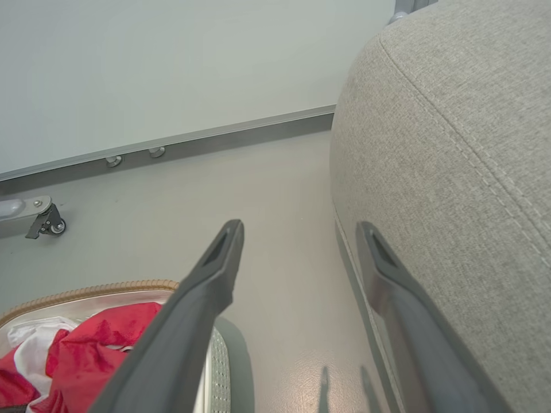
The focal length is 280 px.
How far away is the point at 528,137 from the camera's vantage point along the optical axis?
0.421ft

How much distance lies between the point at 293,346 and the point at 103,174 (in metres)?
0.614

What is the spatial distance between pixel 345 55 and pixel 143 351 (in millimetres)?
578

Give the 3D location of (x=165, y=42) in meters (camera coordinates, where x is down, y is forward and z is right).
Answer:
(-0.275, 0.472, -0.184)

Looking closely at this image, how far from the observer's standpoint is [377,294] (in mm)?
82

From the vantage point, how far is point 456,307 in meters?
0.140

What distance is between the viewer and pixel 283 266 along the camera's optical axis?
1.555 feet

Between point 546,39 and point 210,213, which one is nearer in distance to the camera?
point 546,39

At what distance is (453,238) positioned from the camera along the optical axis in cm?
14.4

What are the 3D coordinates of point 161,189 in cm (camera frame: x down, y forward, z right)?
(-3.9, 63.8, -25.4)

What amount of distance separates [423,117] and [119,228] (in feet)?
1.961

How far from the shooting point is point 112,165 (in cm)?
71.3

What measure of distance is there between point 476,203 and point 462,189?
0.43 inches

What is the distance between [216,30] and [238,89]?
0.112m

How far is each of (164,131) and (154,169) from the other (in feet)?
0.385

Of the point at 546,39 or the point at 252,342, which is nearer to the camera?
the point at 546,39

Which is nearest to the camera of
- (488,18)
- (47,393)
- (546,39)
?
(546,39)

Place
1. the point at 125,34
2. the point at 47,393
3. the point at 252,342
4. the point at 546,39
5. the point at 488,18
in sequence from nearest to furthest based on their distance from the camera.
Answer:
the point at 546,39, the point at 488,18, the point at 47,393, the point at 252,342, the point at 125,34

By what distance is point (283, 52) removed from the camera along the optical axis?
1.652 ft

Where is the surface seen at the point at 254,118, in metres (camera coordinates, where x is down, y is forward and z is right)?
(-0.189, 0.605, -0.044)

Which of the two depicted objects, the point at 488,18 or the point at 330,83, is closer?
the point at 488,18

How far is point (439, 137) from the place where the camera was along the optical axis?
163mm

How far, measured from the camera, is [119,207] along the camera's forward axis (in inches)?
24.71
